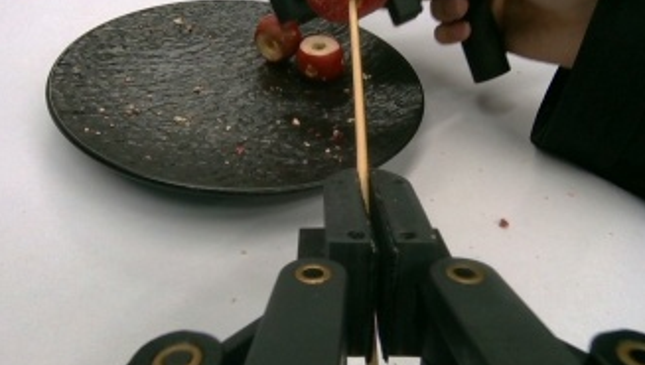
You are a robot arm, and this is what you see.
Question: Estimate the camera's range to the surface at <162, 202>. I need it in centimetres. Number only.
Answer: 19.8

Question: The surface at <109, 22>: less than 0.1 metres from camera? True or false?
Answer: false

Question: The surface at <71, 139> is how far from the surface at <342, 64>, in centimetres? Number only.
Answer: 16.0

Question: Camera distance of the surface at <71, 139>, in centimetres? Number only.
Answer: 18.5

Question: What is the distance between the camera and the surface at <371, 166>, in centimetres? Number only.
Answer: 20.2

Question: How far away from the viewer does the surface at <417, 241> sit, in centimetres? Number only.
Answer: 7.5

